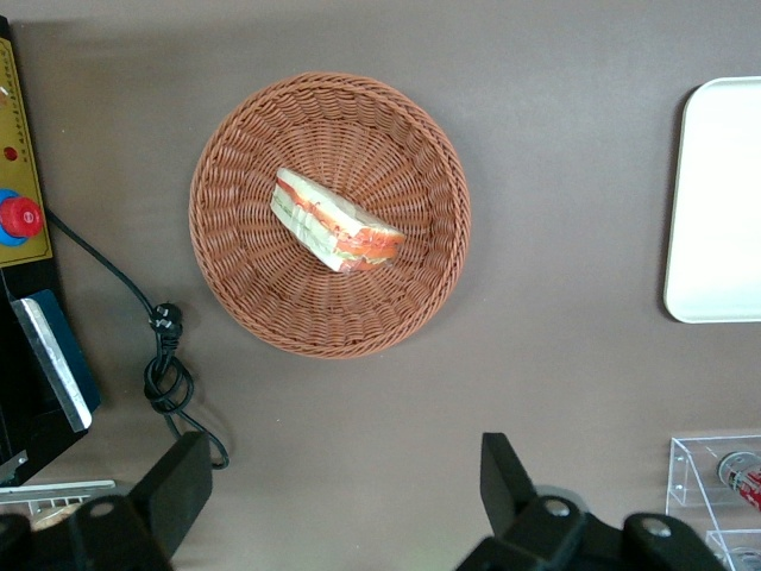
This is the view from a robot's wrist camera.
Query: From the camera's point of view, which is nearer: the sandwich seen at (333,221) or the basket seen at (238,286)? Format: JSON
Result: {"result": "sandwich"}
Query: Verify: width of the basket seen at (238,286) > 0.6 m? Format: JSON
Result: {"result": false}
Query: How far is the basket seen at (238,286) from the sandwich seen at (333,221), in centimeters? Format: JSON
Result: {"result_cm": 16.1}
